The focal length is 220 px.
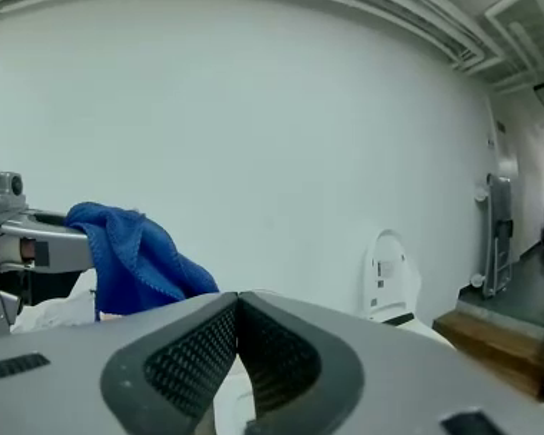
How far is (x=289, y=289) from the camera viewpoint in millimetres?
1183

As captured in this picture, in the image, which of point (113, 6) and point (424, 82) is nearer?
point (113, 6)

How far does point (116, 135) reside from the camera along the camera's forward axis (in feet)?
2.82

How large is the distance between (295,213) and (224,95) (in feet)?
2.43

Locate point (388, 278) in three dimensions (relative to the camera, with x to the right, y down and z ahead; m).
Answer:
(0.710, 0.377, 1.269)

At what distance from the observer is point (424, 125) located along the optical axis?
145.2 centimetres

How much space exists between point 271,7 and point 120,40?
3.230 feet

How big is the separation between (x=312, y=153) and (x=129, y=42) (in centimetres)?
125.0

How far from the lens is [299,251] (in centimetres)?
118.6

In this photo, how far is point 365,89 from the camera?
1.27 meters

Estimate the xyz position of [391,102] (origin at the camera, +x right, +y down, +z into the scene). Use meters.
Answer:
(0.875, -0.782, 1.340)

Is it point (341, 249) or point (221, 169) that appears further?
point (341, 249)

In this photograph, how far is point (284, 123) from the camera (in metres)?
1.11

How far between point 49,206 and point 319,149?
4.967 ft

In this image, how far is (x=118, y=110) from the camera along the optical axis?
0.85m

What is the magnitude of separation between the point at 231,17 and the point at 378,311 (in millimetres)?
1963

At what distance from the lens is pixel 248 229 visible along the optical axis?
1094mm

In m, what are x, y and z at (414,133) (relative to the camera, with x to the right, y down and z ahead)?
(1.069, -0.579, 1.414)

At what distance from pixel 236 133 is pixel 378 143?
3.006ft

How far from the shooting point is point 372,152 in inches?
51.12

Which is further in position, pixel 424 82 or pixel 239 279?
pixel 424 82
